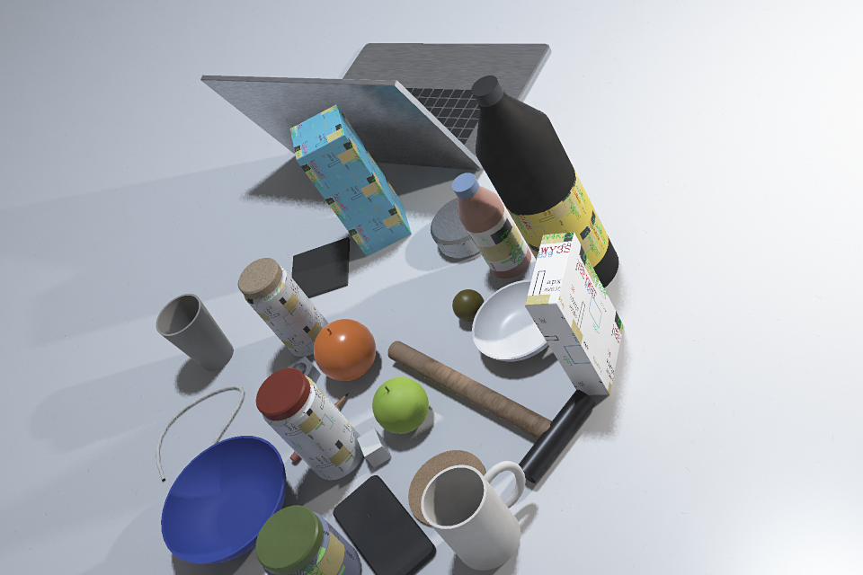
What's nearer the camera in this picture, the laptop at pixel <389, 103> or the phone at pixel <384, 530>? -> The phone.
which of the block at pixel <374, 447> and the tile at pixel <322, 268> does the camera see from farther away -> The tile.
Checking: how far is point <256, 297> from my camera right now? Report lengths in feet. -> 4.9 feet.
Which has the larger distance to the camera, point <354, 421> or point <502, 139>? -> Point <354, 421>.
Please report the distance between the lens and point <627, 464>. Report lengths in feet. -> 4.1 feet.
Work out how far the tile at pixel <322, 268> is from the block at pixel <374, 447>. Report lengths in feet. -> 1.2 feet.
Distance of point <329, 561> from the lens? Report lengths in feet. -> 4.2 feet.
Nearer to camera: point <292, 172>, or point <348, 374>? -> Point <348, 374>.
